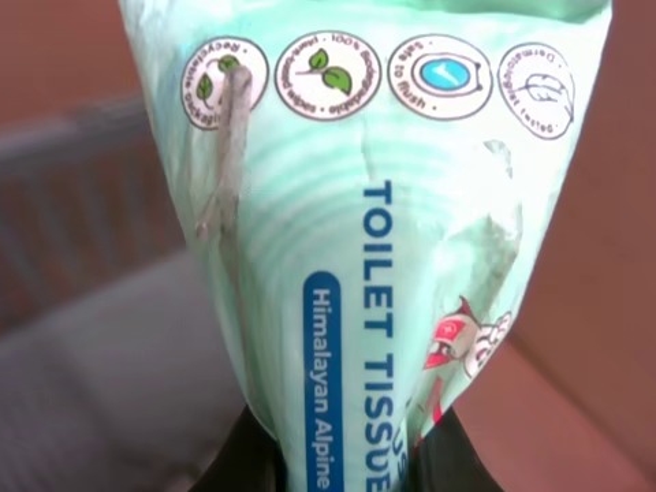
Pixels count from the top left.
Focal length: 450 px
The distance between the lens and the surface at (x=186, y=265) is 566 millimeters.
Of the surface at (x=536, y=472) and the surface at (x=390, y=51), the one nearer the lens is the surface at (x=390, y=51).
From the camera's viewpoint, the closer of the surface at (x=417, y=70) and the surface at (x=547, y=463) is the surface at (x=417, y=70).
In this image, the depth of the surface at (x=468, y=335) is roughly 69 millimeters.
